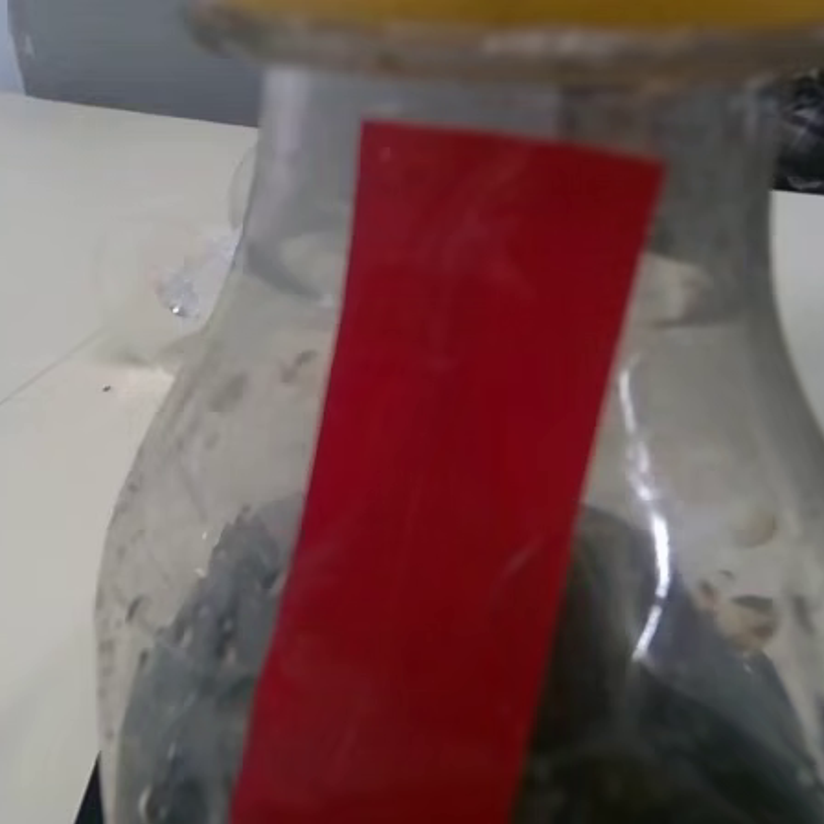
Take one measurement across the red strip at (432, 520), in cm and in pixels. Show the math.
Actual span ≈ 3.5 cm
Edge pixels: (307, 496), (567, 547)
Span in pixels = √((567 − 307)² + (547 − 496)²) = 265 px
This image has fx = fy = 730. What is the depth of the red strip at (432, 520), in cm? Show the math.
Distance = focal length × actual span / span in pixels = 730 × 3.5 / 265 = 9.6 cm
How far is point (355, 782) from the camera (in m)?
0.07
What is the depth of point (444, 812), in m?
0.07
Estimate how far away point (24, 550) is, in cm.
24.4
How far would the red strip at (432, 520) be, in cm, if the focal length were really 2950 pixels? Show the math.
Distance = focal length × actual span / span in pixels = 2950 × 3.5 / 265 = 39.0 cm
